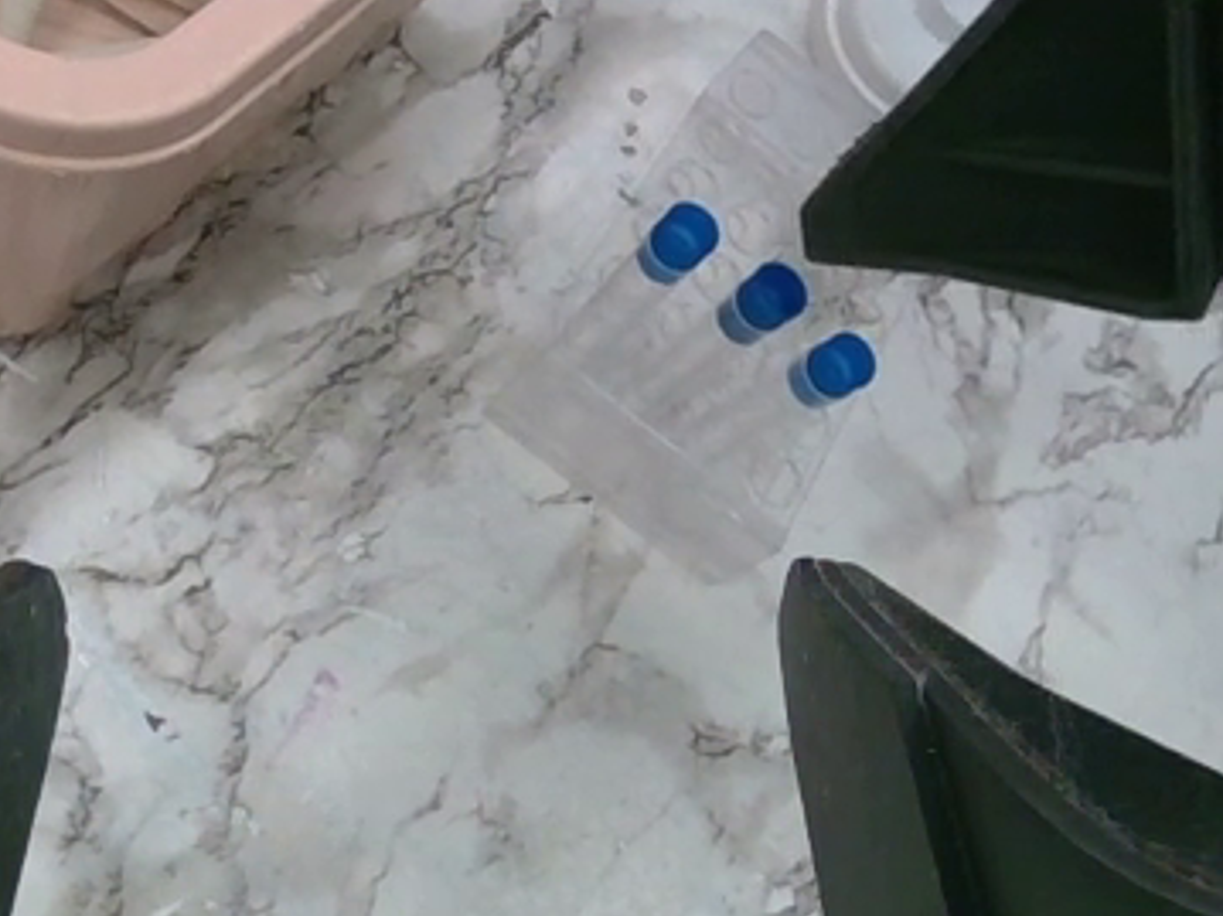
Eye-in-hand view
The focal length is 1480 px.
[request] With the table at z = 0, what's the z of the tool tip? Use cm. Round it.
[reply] 19 centimeters
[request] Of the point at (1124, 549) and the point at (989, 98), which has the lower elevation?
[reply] the point at (1124, 549)
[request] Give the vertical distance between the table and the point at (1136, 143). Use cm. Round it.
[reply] 17 centimeters
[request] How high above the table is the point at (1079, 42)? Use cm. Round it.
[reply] 17 centimeters
